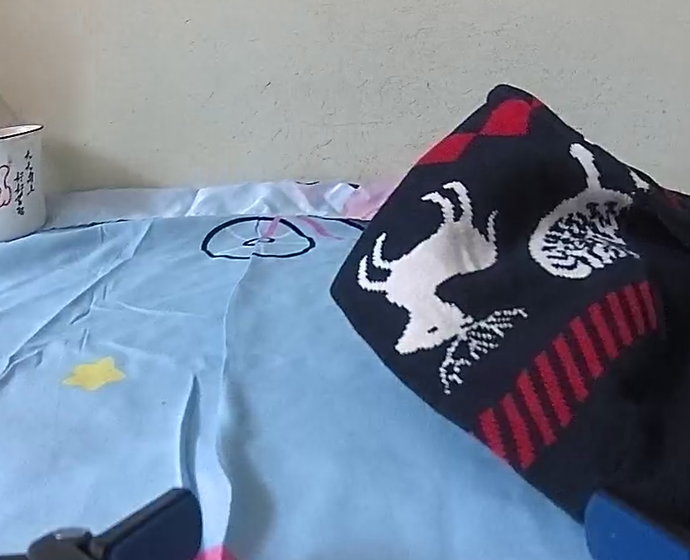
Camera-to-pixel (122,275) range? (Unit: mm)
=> 356 mm
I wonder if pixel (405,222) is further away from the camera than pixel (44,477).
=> yes
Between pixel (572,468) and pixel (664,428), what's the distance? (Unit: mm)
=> 37 mm
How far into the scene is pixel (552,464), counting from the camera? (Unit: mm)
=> 170 mm
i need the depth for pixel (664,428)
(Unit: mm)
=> 175 mm
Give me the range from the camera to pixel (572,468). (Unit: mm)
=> 168 mm
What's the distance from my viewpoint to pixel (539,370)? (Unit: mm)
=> 185 mm
